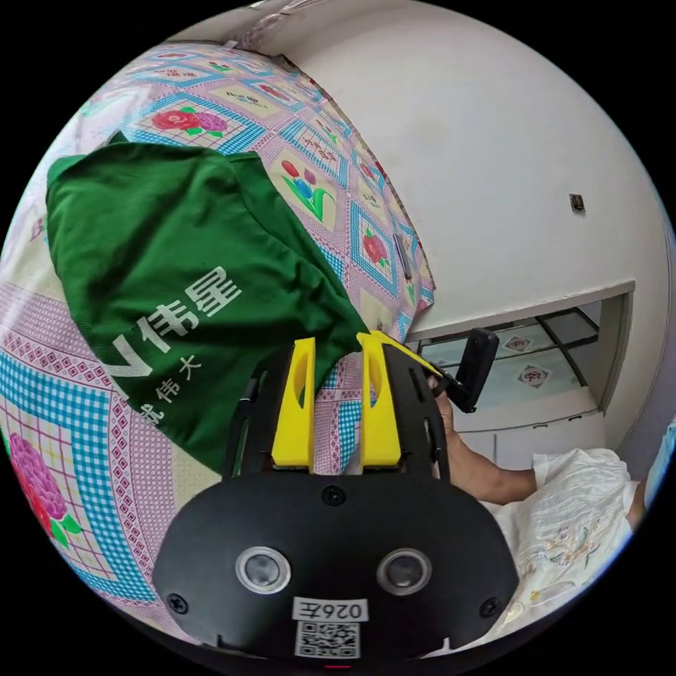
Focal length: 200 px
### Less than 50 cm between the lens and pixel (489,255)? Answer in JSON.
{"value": false}

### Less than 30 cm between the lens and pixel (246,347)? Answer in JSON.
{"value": true}

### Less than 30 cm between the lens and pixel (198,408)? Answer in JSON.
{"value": true}

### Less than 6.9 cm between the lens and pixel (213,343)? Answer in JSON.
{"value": false}

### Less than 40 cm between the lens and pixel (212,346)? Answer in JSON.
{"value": true}

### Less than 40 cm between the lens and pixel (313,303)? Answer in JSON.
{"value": true}

